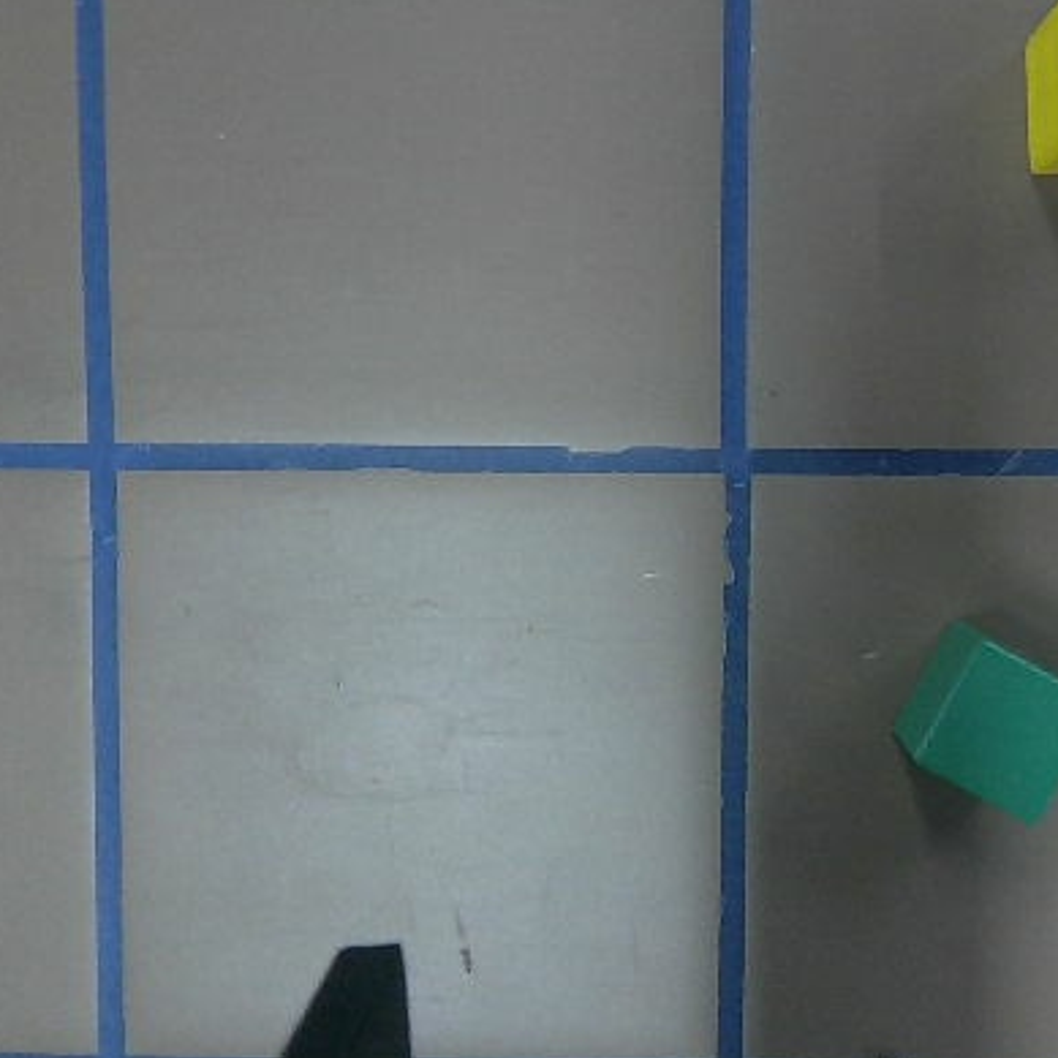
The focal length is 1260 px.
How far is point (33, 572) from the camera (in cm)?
47.6
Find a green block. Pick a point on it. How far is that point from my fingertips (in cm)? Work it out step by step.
Where the fingertips would meet: at (782, 966), depth ≈ 16.0 cm
Green block: at (994, 724), depth ≈ 42.9 cm
Ahead = object depth - fingertip depth = 42.9 - 16.0 = 26.9 cm
Right of the fingertips ≈ 9.3 cm
Down from the fingertips ≈ 1.4 cm
Total distance = sqrt(ahead^2 + right^2 + down^2) = sqrt(26.9^2 + 9.3^2 + 1.4^2) = 28.5 cm
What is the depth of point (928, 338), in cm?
47.2
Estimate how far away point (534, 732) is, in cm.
48.1
